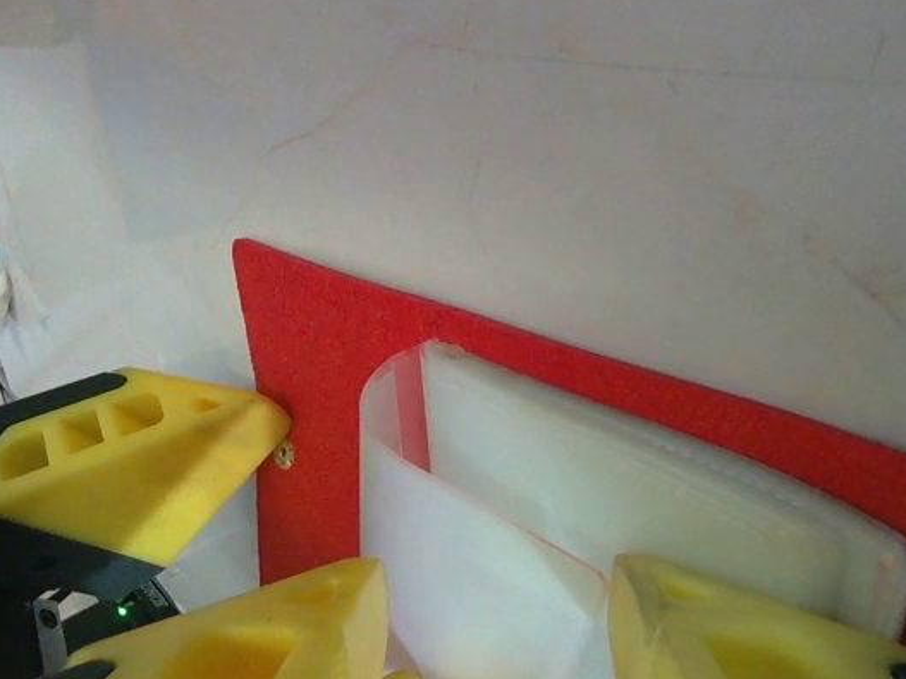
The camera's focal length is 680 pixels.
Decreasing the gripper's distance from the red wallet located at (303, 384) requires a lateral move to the left.
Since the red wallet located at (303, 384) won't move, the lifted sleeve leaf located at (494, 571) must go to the left in the image to meet it.
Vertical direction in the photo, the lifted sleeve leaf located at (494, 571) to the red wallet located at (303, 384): up.
